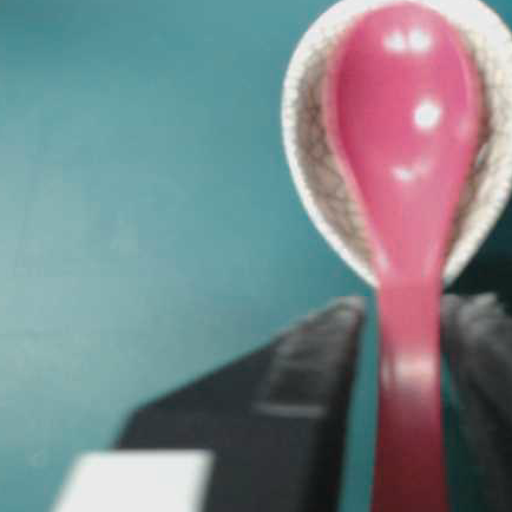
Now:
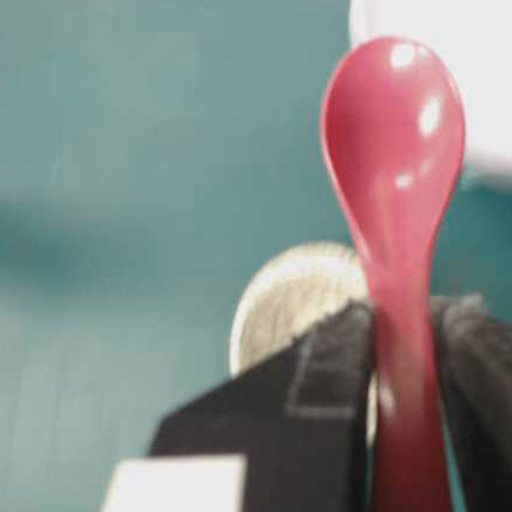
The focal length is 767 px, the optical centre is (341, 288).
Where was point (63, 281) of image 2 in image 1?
[55, 49]
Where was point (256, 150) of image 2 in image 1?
out of view
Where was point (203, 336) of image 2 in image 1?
[239, 127]
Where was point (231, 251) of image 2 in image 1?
[282, 23]
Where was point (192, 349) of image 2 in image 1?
[224, 142]
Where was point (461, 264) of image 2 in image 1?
out of view
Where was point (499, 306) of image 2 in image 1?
out of view
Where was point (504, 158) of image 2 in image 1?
out of view
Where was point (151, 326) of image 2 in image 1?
[170, 110]
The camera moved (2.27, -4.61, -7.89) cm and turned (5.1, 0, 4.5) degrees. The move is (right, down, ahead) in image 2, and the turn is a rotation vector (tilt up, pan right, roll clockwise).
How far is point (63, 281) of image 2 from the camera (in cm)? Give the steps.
In image 1: (55, 49)
Lens distortion: small
With the camera's turn undone = (55, 49) rotated by (-5.1, 0, -4.5) degrees = (46, 144)
Parallax in y = 144 - 281 = -137 px
Pixels from centre = 144 - 288 = -144 px
Depth = (focal length × move down - pixels from centre × move ahead) / parallax = (767 × (-4.61) - (-144) × (-7.89)) / (-137) = (-3535.87 - 1136.16) / (-137) = -4672.03 / (-137) = 34.1 cm
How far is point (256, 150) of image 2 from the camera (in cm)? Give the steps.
In image 1: out of view, so can't triangulate
Depth by eye ≈ 35.5 cm
